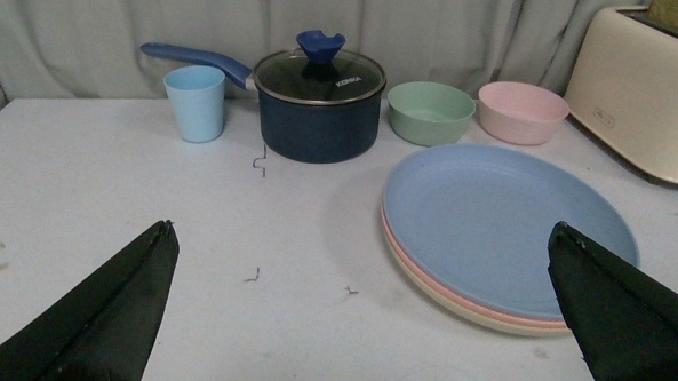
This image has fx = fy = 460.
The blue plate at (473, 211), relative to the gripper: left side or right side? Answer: Right.
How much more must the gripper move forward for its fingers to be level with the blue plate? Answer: 30 centimetres.
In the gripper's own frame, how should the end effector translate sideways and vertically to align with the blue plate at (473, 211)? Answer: 16 centimetres right / 25 centimetres down.
